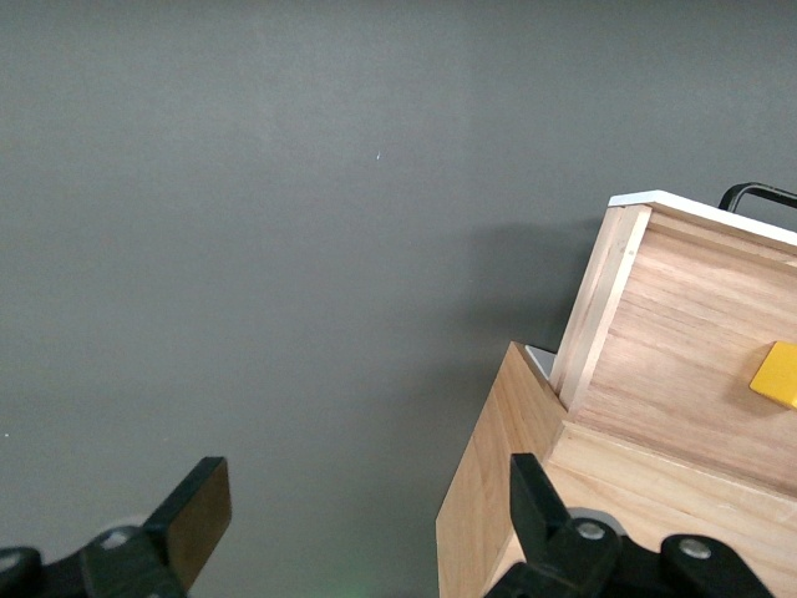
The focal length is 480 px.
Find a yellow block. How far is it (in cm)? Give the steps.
Location: (776, 379)
Edge pixels: (773, 346), (773, 399)
Apparent size = 399 - 346 = 53 px
True size: about 4.6 cm
Depth = focal length * true size / apparent size = 480 * 4.6 / 53 = 41.7 cm
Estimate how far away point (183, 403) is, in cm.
58.9
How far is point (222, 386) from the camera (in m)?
0.582
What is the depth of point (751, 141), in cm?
49.2
